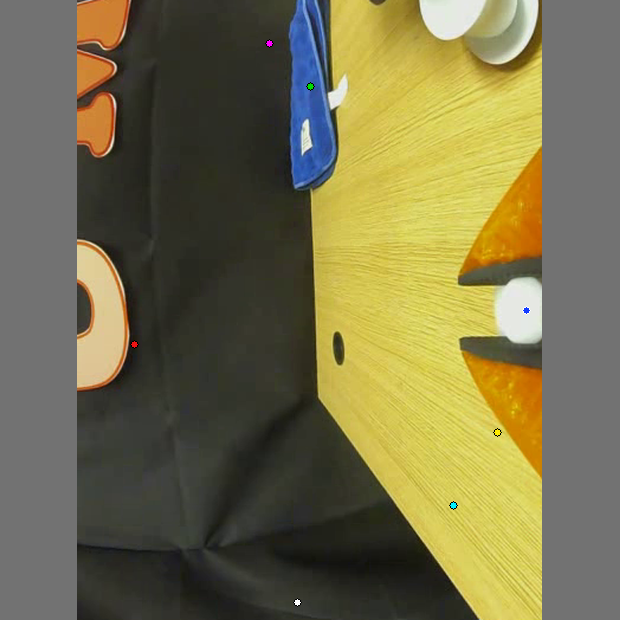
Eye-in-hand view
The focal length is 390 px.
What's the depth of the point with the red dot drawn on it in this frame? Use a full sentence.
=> From the lens, the point with the red dot drawn on it is about 65.0 cm away.
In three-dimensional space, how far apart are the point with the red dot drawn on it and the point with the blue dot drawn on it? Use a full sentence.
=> A string stretched from the point with the red dot drawn on it to the point with the blue dot drawn on it would measure 71.7 cm.
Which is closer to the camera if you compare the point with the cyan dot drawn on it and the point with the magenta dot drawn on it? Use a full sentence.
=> The nearer to the camera, of the point with the cyan dot drawn on it and the point with the magenta dot drawn on it, is the point with the cyan dot drawn on it.
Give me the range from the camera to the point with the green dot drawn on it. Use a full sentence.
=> From the viewpoint of this photo, the point with the green dot drawn on it is 58.0 cm away.
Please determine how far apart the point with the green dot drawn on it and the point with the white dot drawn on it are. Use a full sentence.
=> Straight-line distance, the point with the green dot drawn on it to the point with the white dot drawn on it: 89.4 cm.
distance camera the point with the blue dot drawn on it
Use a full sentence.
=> The point with the blue dot drawn on it appears at a camera distance of 10.1 cm.
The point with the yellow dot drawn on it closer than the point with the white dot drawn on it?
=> yes
